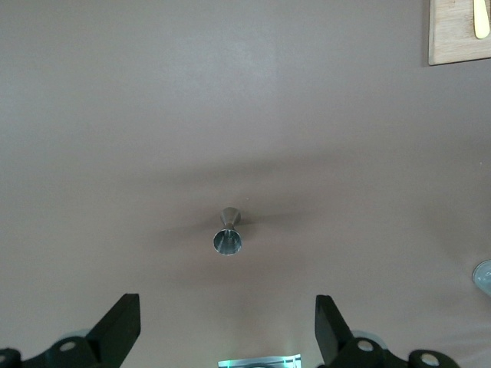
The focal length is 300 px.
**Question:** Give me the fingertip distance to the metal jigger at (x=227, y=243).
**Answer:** I estimate 35.3 centimeters.

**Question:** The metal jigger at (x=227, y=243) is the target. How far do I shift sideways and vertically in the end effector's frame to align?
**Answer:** It's 2.7 centimeters left and 6.5 centimeters down in the gripper's frame.

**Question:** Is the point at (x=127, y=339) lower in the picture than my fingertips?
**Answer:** Yes.

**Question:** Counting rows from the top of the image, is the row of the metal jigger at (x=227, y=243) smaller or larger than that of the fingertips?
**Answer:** The row number is smaller for the metal jigger at (x=227, y=243).

